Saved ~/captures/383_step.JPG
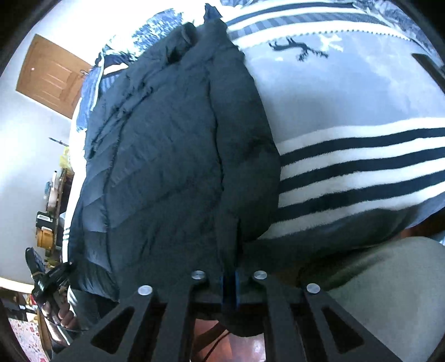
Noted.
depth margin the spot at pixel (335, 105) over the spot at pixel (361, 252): 41mm
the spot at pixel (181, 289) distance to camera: 70mm
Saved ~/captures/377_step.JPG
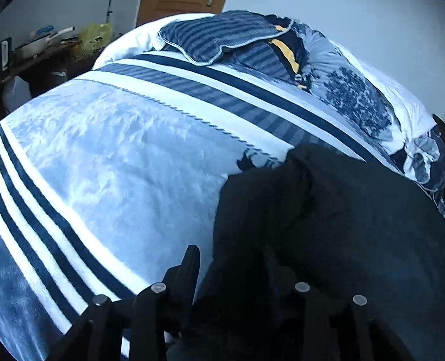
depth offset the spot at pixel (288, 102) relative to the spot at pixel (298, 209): 364mm
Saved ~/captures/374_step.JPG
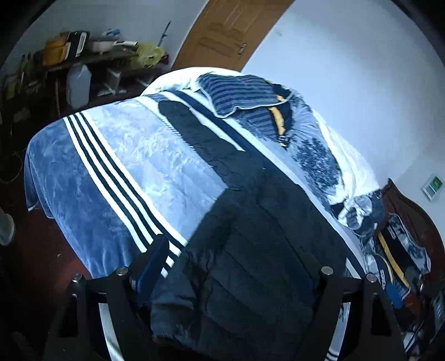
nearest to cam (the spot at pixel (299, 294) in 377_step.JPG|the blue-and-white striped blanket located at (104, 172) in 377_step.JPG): The spot at pixel (299, 294) in 377_step.JPG
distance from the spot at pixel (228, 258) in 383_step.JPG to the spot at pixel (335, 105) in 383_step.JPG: 190mm
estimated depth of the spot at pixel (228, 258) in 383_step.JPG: 103mm
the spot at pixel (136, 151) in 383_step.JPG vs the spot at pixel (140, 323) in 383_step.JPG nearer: The spot at pixel (140, 323) in 383_step.JPG
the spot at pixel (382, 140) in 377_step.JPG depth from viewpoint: 591mm
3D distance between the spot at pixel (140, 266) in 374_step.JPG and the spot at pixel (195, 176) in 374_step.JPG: 401mm
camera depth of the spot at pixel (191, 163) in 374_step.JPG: 485mm
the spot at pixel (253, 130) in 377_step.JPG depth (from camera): 339mm
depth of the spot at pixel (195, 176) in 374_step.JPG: 463mm
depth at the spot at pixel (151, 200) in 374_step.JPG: 353mm
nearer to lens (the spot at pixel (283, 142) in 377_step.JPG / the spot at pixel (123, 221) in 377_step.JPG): The spot at pixel (123, 221) in 377_step.JPG
